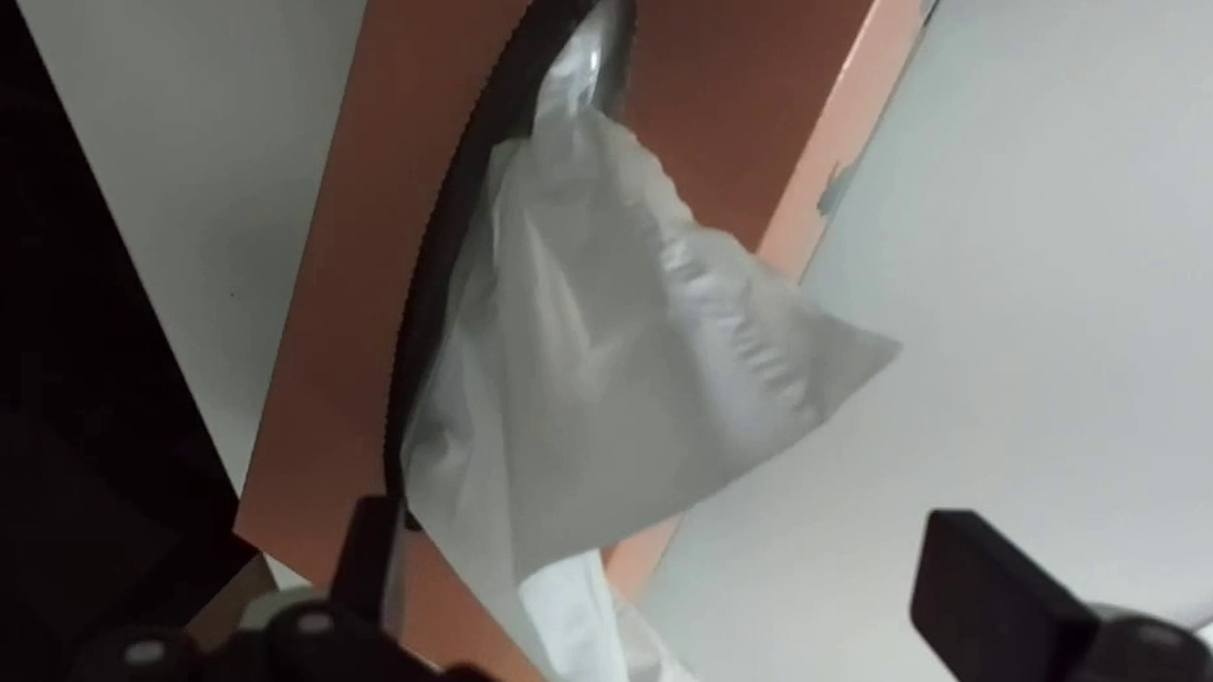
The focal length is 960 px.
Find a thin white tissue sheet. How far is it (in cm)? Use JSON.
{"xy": [640, 367], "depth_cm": 17.9}
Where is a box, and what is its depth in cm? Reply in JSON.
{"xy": [778, 34], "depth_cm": 19.7}
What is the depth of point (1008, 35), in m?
0.279
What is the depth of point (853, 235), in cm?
31.3
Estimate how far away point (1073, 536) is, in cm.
30.7
